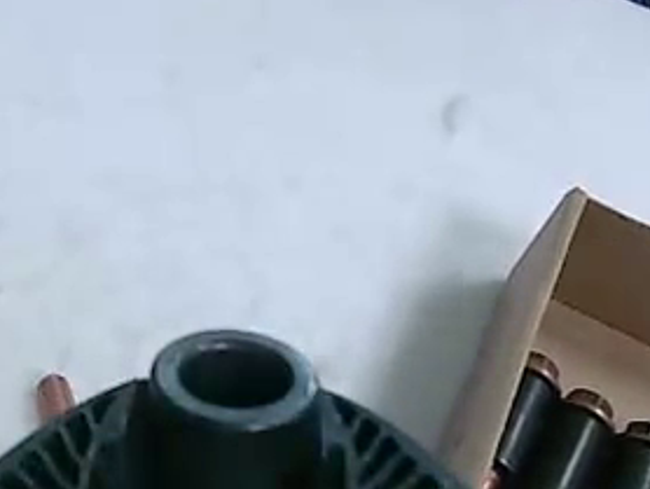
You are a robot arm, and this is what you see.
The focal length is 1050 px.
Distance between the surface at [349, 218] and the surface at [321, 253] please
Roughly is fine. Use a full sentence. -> Between the surface at [349, 218] and the surface at [321, 253], the distance is 2 centimetres.
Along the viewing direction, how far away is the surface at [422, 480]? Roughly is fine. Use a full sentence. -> The photo places the surface at [422, 480] at a depth of 11 centimetres.
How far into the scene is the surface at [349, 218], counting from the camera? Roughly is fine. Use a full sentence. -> The z-distance from the camera to the surface at [349, 218] is 37 centimetres.
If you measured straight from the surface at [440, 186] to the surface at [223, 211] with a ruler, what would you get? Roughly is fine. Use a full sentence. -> The vector from the surface at [440, 186] to the surface at [223, 211] has a length of 9 centimetres.
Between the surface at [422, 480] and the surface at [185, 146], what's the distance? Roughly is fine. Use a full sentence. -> The segment joining the surface at [422, 480] and the surface at [185, 146] has a length of 28 centimetres.
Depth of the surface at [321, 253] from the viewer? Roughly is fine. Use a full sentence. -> The camera's distance to the surface at [321, 253] comes out to 36 centimetres.
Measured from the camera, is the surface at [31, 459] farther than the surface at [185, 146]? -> no
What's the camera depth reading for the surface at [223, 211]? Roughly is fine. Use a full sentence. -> In this image, the depth of the surface at [223, 211] is roughly 36 centimetres.
